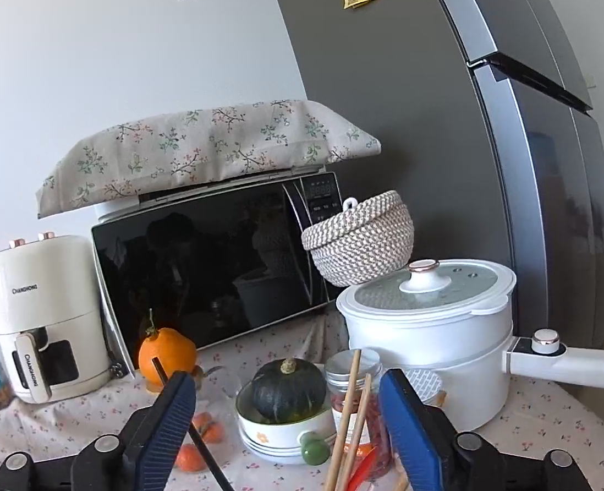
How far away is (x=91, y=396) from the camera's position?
18.50 inches

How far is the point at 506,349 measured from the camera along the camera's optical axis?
32.3 cm

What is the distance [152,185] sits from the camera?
0.465 m

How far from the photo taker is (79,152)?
41.4 cm

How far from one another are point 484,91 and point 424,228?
32.1cm

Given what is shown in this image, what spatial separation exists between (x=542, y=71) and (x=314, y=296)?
2.334 feet

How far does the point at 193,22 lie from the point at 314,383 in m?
1.031

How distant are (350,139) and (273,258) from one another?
0.259 m

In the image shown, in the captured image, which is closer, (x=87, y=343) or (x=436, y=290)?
(x=436, y=290)

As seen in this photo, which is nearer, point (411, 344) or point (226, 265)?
point (411, 344)

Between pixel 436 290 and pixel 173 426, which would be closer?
pixel 173 426

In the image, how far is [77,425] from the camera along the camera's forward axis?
0.437 metres

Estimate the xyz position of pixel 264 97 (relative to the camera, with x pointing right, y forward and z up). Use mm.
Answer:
(-104, 924, 437)

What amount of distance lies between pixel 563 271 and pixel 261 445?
0.609 meters

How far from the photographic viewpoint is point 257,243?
0.576 m

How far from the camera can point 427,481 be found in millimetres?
62

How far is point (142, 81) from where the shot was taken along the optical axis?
784 mm

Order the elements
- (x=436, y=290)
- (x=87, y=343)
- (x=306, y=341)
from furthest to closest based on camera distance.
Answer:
(x=306, y=341)
(x=87, y=343)
(x=436, y=290)

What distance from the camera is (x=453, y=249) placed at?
25.15 inches

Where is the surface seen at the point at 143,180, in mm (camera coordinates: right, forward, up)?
(-230, 456, 101)

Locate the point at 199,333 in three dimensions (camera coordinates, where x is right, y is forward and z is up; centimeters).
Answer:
(-16.9, 52.7, -14.3)

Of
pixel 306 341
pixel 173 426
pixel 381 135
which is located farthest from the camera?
pixel 381 135

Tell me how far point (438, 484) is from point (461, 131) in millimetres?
625
